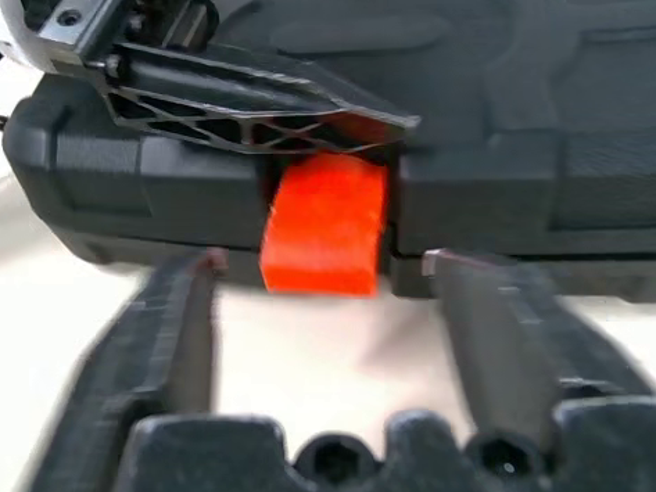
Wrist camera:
Which one is farther, camera-wise: the surface at (205, 175) or the surface at (322, 7)? Reply in plain English. Answer: As for the surface at (205, 175) and the surface at (322, 7), the farther away is the surface at (322, 7).
Which one is farther, camera-wise: the surface at (391, 408) or the surface at (86, 415)? Reply in plain English. Answer: As for the surface at (391, 408) and the surface at (86, 415), the farther away is the surface at (391, 408).
Which one is farther, camera-wise: the surface at (101, 480) or the latch at (323, 223)? Reply in plain English. Answer: As for the surface at (101, 480) and the latch at (323, 223), the farther away is the latch at (323, 223).
Which one is farther, camera-wise: the surface at (386, 107) or the surface at (418, 252)? Reply in plain English. Answer: As for the surface at (386, 107) and the surface at (418, 252), the farther away is the surface at (418, 252).
